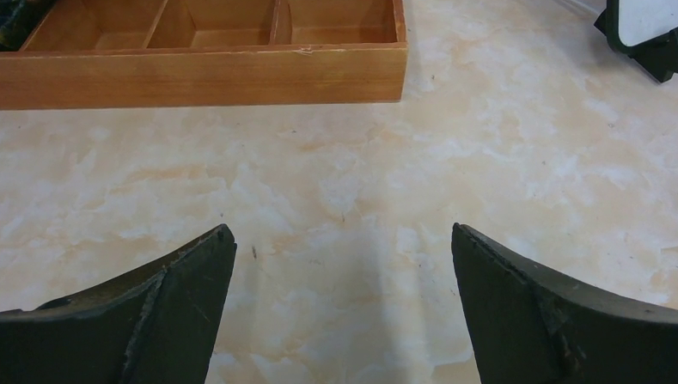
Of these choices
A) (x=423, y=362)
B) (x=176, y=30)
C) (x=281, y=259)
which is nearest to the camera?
(x=423, y=362)

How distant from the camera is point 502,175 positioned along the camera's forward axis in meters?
0.236

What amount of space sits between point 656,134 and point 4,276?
42.3cm

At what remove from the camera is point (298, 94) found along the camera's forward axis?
267 mm

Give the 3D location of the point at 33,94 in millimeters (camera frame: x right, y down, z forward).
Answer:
(-224, -72, 270)

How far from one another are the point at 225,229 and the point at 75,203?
0.162 m

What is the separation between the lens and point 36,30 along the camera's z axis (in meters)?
0.255

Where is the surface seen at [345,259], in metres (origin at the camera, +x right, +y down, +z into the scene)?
(0.004, 0.038, 0.212)

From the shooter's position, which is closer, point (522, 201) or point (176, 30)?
point (522, 201)

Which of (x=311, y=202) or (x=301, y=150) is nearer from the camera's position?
(x=311, y=202)

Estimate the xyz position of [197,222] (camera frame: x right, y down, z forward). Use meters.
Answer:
(-0.087, 0.018, 0.229)

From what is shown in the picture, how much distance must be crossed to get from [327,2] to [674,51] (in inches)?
9.92

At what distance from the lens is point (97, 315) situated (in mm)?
66

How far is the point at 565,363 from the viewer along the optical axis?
75 mm

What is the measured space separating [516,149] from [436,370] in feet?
0.494

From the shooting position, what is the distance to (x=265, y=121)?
0.269 m

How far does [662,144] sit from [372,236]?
0.207 m

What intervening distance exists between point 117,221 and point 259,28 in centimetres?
19.5

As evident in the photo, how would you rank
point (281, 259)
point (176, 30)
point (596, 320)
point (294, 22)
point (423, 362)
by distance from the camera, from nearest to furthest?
point (596, 320)
point (423, 362)
point (281, 259)
point (176, 30)
point (294, 22)

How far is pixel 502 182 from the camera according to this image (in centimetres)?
23.3

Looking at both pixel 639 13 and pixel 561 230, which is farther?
pixel 639 13

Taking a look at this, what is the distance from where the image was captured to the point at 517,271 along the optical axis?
3.80 inches

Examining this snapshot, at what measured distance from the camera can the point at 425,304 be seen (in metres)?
0.197
